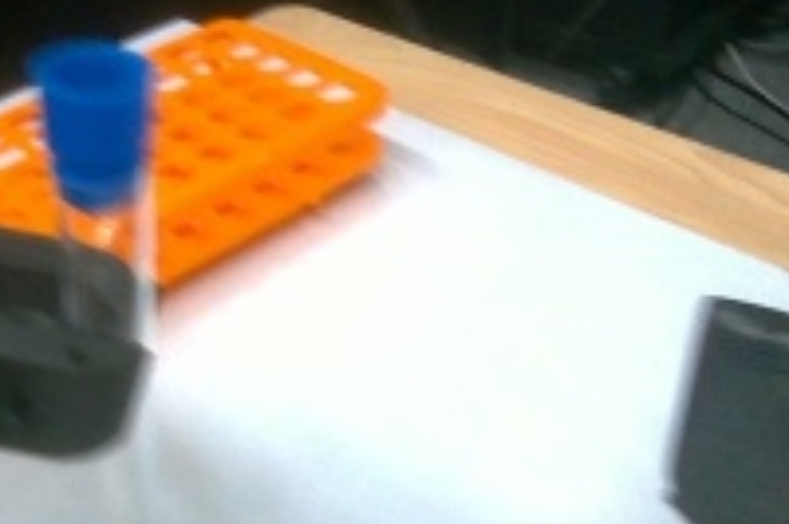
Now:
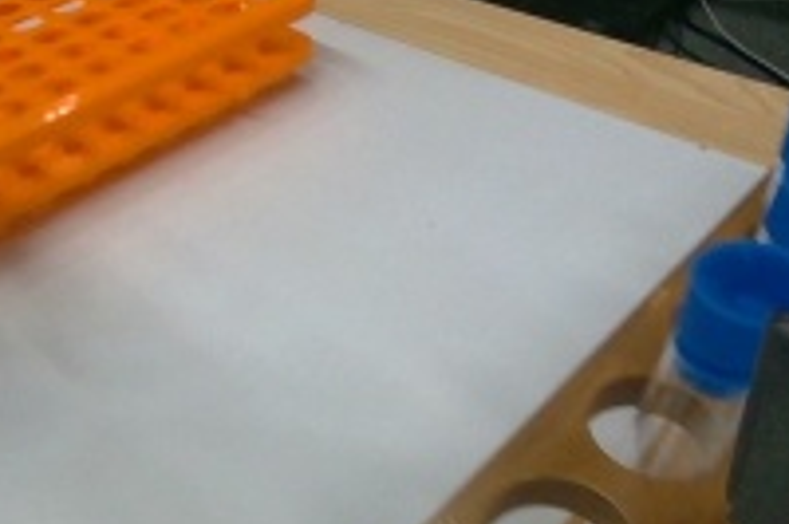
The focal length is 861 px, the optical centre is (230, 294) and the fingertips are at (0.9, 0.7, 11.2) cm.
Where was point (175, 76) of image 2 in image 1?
[248, 180]
